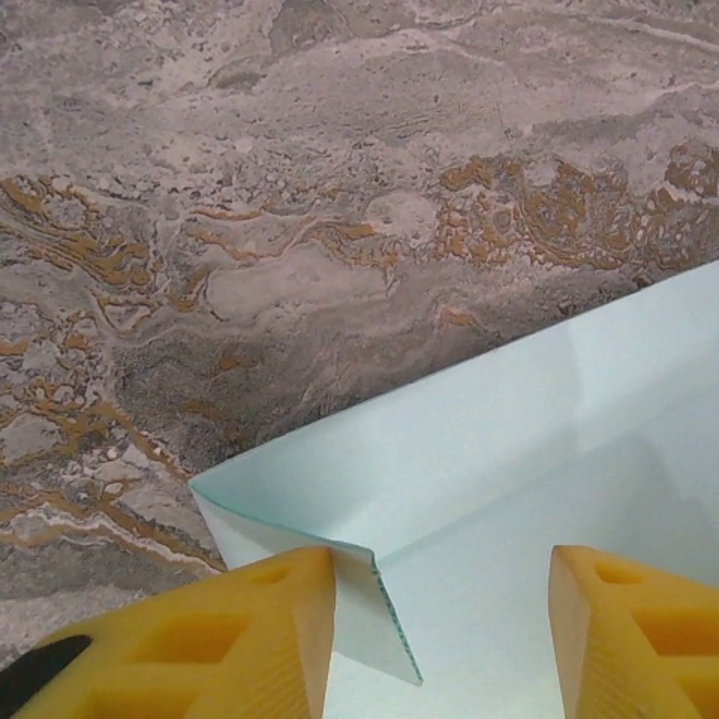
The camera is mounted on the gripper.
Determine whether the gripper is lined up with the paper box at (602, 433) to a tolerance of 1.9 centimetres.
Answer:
no
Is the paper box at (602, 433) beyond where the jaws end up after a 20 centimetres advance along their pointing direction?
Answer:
no
